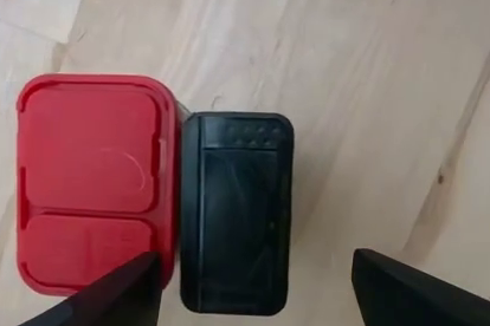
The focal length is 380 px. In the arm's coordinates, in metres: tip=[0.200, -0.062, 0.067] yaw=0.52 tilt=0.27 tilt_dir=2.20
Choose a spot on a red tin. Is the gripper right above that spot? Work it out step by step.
Red tin: pixel (94, 182)
Spot straight below the gripper: (253, 269)
Gap right in the picture: about -0.044 m
Gap up in the picture: about 0.025 m
Picture right, in the arm's axes = (cos(yaw), sin(yaw)) = (cos(0.52), sin(0.52)) = (0.868, 0.497)
Picture up, in the arm's axes = (-sin(yaw), cos(yaw)) = (-0.497, 0.868)
Move = gap right * picture right + gap up * picture up = -0.044 * (0.868, 0.497) + 0.025 * (-0.497, 0.868) = (-0.051, 0.000) m
New position = tip + move = (0.200, -0.062) + (-0.051, 0.000) = (0.149, -0.062) m
Distance to move = sqrt((-0.051)^2 + 0.000^2) = 0.051 m
Lined up (within 0.02 m)? 0.051 >= 0.02, so no
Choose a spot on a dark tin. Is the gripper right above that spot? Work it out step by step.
Dark tin: pixel (237, 212)
Spot straight below the gripper: (253, 269)
Gap right in the picture: about -0.005 m
Gap up in the picture: about 0.018 m
Picture right, in the arm's axes = (cos(yaw), sin(yaw)) = (cos(0.52), sin(0.52)) = (0.868, 0.497)
Picture up, in the arm's axes = (-sin(yaw), cos(yaw)) = (-0.497, 0.868)
Move = gap right * picture right + gap up * picture up = -0.005 * (0.868, 0.497) + 0.018 * (-0.497, 0.868) = (-0.013, 0.013) m
New position = tip + move = (0.200, -0.062) + (-0.013, 0.013) = (0.187, -0.049) m
Distance to move = sqrt((-0.013)^2 + 0.013^2) = 0.018 m
Lined up (within 0.02 m)? 0.018 < 0.02, so yes
